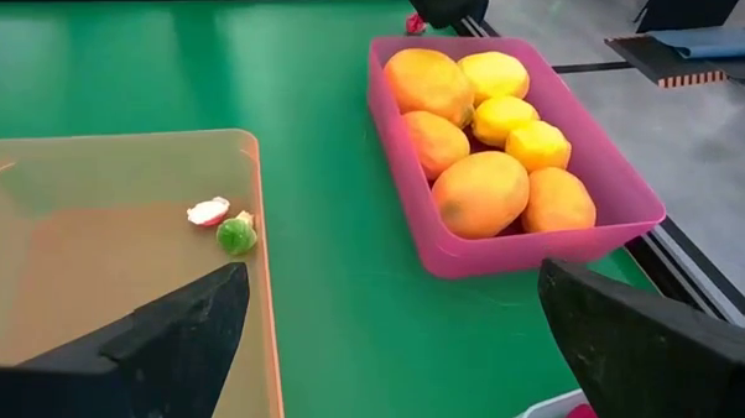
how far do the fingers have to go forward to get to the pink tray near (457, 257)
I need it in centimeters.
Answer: 16.6 centimeters
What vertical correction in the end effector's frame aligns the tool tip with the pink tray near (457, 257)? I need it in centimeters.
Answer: Down: 7.6 centimeters
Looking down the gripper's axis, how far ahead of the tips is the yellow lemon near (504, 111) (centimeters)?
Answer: 30.5 centimeters
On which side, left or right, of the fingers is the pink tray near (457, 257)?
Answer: Right
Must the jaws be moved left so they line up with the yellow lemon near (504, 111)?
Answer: No
